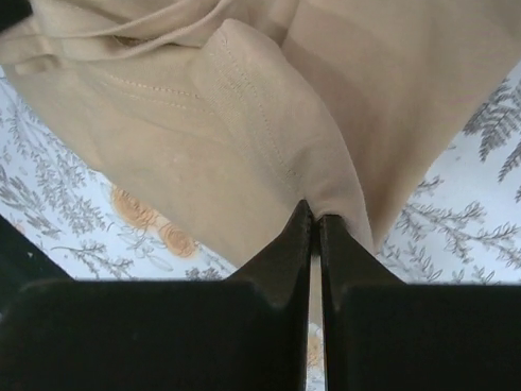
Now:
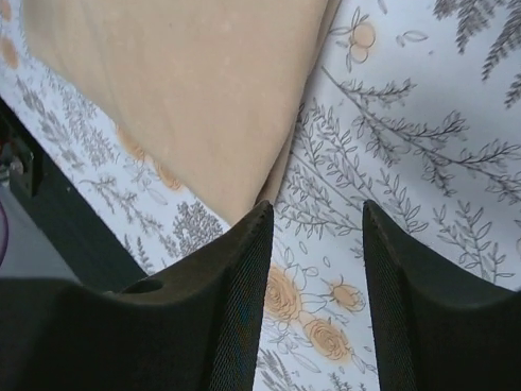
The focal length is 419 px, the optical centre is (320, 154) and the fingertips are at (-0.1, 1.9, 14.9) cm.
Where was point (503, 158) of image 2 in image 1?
[512, 236]
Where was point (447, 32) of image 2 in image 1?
[472, 145]
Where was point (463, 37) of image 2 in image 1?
[485, 150]
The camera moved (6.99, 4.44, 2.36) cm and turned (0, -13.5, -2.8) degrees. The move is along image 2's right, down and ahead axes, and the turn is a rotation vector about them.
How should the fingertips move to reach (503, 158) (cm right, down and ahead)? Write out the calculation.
In image 1: (512, 236)
Lens distortion: small
Corrected for the turn = (512, 236) rotated by (0, 13.5, 2.8) degrees = (643, 262)
Parallax in x = 643 - 503 = 140 px
Pixels from centre = 643 - 320 = 323 px
Depth = (focal length * move right - pixels from centre * move ahead) / parallax = (419 * 6.99 - 323 * 2.36) / 140 = (2928.81 - 762.28) / 140 = 2166.53 / 140 = 15.5 cm
Right of the camera = (x - centre x) * depth / focal length = (503 - 320) * 15.5 / 419 = 6.8 cm
Down from the camera = (y - centre y) * depth / focal length = (158 - 154) * 15.5 / 419 = 0.1 cm
From the fingertips = (right, down, depth) - fingertips = (6.8, 0.1, 15.5) - (-0.1, 1.9, 14.9) = (6.9, -1.8, 0.6) cm
Between the fingers? no
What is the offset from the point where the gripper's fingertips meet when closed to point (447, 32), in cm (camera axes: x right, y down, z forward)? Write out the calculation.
In image 1: (472, 145)
Lens distortion: small
Corrected for the turn = (472, 145) rotated by (0, 13.5, 2.8) degrees = (597, 155)
Parallax in x = 597 - 447 = 150 px
Pixels from centre = 597 - 320 = 277 px
Depth = (focal length * move right - pixels from centre * move ahead) / parallax = (419 * 6.99 - 277 * 2.36) / 150 = (2928.81 - 653.72) / 150 = 2275.09 / 150 = 15.2 cm
Right of the camera = (x - centre x) * depth / focal length = (447 - 320) * 15.2 / 419 = 4.6 cm
Down from the camera = (y - centre y) * depth / focal length = (32 - 154) * 15.2 / 419 = -4.4 cm
From the fingertips = (right, down, depth) - fingertips = (4.6, -4.4, 15.2) - (-0.1, 1.9, 14.9) = (4.7, -6.3, 0.3) cm
Between the fingers? no
